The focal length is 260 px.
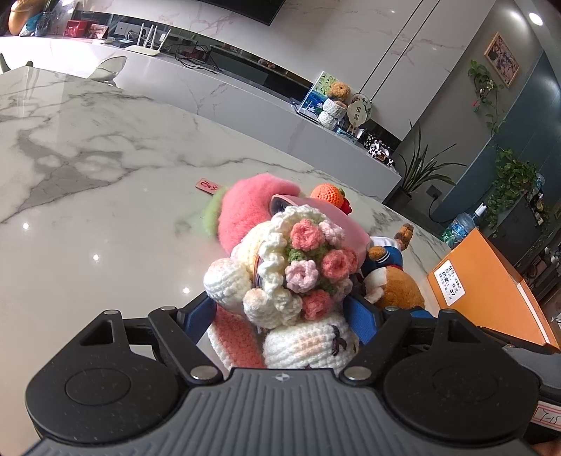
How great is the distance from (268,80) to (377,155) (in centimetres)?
84.7

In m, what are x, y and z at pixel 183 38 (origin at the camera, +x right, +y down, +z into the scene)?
(-0.588, -1.175, 1.160)

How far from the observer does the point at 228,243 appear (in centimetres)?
19.1

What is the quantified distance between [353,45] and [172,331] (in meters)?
1.763

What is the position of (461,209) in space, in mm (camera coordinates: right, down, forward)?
(1793, -253, 2160)

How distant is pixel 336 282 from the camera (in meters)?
0.124

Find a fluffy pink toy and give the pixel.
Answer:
[252,207]

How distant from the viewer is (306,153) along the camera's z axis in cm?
149.2

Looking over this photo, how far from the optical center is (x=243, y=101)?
1.267 m

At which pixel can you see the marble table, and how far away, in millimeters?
(88,196), 173 millimeters

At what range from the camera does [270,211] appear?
7.29 inches

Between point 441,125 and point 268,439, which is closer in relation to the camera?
point 268,439

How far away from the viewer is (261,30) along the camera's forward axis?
120.0 cm

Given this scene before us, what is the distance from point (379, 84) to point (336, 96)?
35.8cm

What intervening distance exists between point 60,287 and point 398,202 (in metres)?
1.956

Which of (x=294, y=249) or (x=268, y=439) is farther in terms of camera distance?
(x=294, y=249)

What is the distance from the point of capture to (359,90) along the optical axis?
58.03 inches

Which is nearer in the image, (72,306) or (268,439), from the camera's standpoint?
(268,439)

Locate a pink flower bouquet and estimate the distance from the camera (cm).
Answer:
(298,267), 11.7 cm

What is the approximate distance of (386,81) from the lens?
56.04 inches
